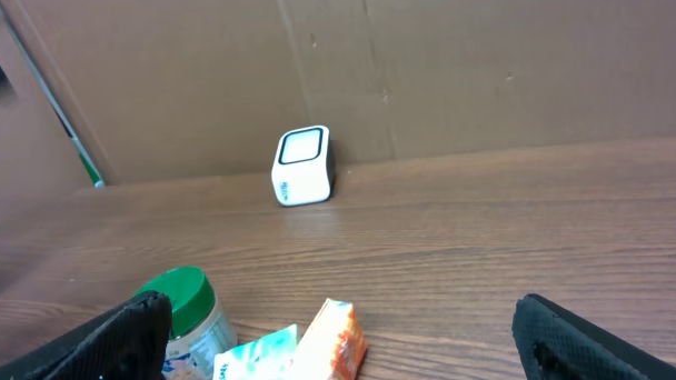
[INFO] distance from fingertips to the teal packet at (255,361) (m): 0.226
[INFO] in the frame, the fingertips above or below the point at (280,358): above
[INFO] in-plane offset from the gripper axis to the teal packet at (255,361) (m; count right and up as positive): -0.071, -0.175
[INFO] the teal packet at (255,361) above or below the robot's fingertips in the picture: below
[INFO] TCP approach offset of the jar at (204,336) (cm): 13.3
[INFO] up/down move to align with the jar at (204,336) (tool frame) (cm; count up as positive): -15.9
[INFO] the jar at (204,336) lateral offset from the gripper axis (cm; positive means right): -11.2
